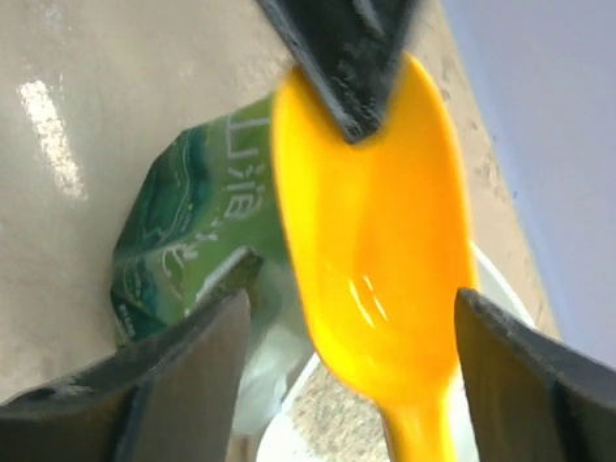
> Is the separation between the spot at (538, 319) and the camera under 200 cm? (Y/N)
Y
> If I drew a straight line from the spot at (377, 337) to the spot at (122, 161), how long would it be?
~37.9 cm
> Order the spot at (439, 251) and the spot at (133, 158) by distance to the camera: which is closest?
The spot at (439, 251).
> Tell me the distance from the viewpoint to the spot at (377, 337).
Roughly 17.5 cm from the viewpoint.
